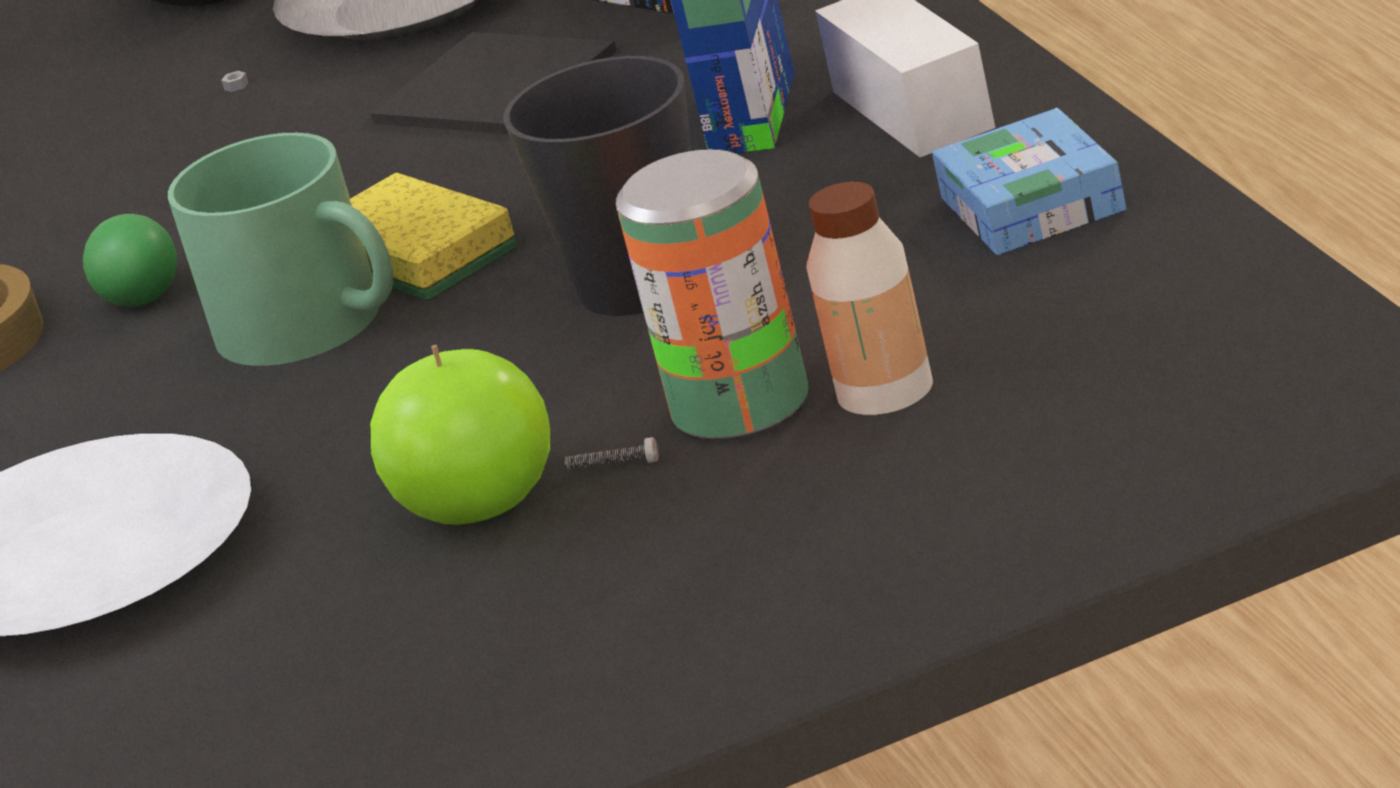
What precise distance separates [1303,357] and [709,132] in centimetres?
42.7

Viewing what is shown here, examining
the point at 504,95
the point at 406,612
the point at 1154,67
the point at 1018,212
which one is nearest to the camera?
the point at 406,612

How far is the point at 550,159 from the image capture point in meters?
1.876

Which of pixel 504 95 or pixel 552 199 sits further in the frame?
pixel 504 95

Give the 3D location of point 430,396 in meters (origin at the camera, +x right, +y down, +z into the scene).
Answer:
(-0.121, 0.001, 1.741)

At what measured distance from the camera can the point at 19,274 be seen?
6.790 feet

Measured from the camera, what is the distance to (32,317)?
6.715ft

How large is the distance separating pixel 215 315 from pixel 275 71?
0.364 metres

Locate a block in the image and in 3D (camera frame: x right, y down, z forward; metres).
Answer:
(906, 71), at (0.106, -0.165, 1.984)

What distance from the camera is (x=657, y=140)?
6.159ft

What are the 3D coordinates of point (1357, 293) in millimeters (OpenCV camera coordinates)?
(303, -46, 1784)

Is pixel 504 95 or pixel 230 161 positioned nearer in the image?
pixel 230 161

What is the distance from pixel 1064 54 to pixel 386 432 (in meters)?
2.080

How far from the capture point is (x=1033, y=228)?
1.893 meters

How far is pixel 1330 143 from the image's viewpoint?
3456 mm

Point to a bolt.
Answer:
(616, 455)

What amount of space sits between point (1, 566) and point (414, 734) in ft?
0.972

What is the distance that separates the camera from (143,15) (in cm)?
242.4

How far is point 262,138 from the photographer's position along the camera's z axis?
6.546ft
